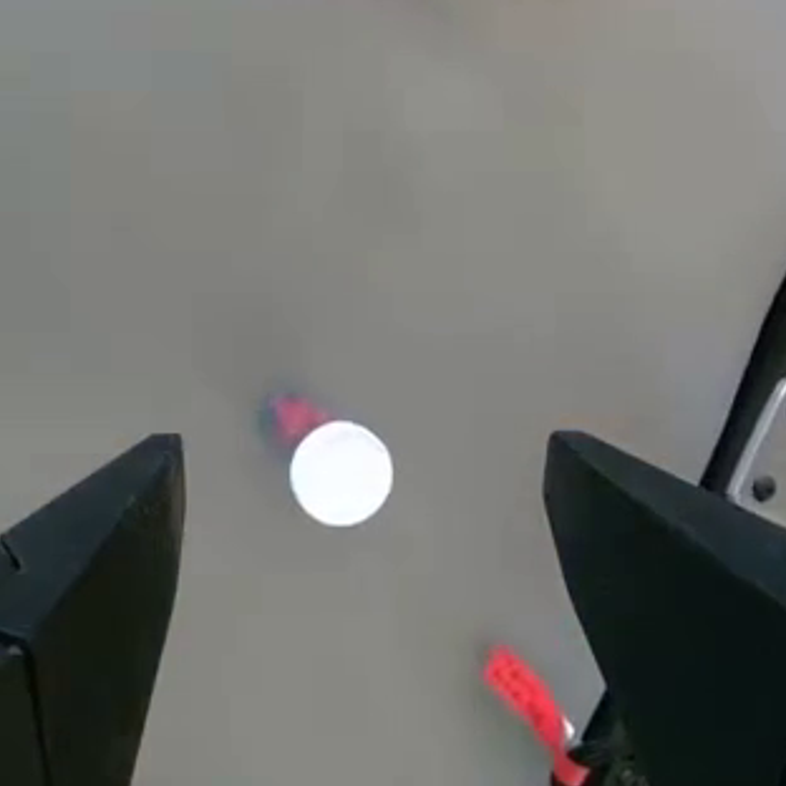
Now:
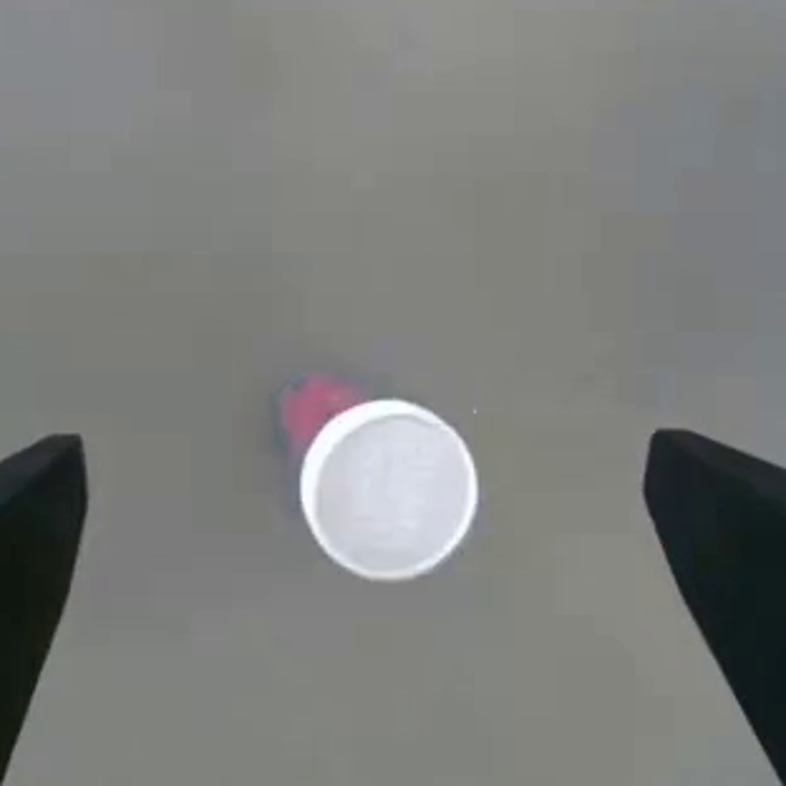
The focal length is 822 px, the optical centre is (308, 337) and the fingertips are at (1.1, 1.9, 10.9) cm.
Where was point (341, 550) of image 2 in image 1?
[309, 507]
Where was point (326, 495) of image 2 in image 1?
[303, 473]
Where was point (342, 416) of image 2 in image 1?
[320, 428]
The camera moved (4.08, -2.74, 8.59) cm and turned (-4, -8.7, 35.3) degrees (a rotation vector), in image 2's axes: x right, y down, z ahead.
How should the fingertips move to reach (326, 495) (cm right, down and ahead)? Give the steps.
Same point in image 1: (303, 473)
Lens distortion: small
Without the rotation = (303, 473) rotated by (4, 8.7, -35.3) degrees = (484, 360)
Shift in x = 484 - 326 = 158 px
Pixels from centre = 484 - 308 = 176 px
Depth = (focal length * move right - pixels from centre * move ahead) / shift = (822 * 4.08 - 176 * 8.59) / 158 = (3353.76 - 1511.84) / 158 = 1841.92 / 158 = 11.7 cm
Right of the camera = (x - centre x) * depth / focal length = (326 - 308) * 11.7 / 822 = 0.3 cm
Down from the camera = (y - centre y) * depth / focal length = (495 - 337) * 11.7 / 822 = 2.2 cm
From the fingertips = (right, down, depth) - fingertips = (0.3, 2.2, 11.7) - (1.1, 1.9, 10.9) = (-0.8, 0.3, 0.8) cm
Between the fingers? maybe
